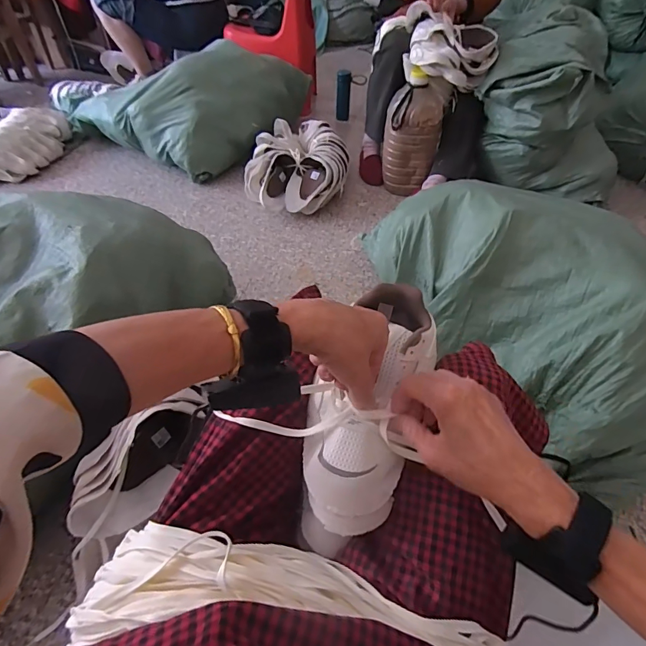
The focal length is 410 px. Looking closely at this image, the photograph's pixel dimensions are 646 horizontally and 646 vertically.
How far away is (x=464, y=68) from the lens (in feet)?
4.05

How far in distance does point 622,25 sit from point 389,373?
8.660 feet

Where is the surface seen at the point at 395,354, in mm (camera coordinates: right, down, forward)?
(74, 31, 414)

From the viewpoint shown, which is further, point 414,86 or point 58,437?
point 414,86

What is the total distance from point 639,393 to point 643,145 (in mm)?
1280

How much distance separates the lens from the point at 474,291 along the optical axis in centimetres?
84.9

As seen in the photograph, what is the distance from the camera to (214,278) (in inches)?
36.76

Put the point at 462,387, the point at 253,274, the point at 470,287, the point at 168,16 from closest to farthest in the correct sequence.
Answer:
1. the point at 462,387
2. the point at 470,287
3. the point at 253,274
4. the point at 168,16

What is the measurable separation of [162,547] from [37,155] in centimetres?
162.9

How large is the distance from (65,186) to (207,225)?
0.57m

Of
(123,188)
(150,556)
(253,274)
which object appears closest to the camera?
(150,556)

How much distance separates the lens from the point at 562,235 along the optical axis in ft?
2.65

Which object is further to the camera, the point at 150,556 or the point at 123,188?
the point at 123,188

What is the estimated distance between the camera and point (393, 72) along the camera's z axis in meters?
1.33

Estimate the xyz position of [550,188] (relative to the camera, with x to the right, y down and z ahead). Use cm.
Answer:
(79.5, -46.9, 137.6)

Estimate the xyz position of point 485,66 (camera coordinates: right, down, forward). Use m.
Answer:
(0.512, -0.808, 1.235)

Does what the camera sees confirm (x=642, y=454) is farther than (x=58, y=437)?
Yes

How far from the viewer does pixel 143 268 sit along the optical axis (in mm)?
745

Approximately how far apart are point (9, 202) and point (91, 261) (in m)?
0.21

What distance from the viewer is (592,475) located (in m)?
0.73

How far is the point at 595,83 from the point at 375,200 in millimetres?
732

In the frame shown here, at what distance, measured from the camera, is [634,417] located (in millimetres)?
688

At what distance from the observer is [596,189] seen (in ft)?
4.39
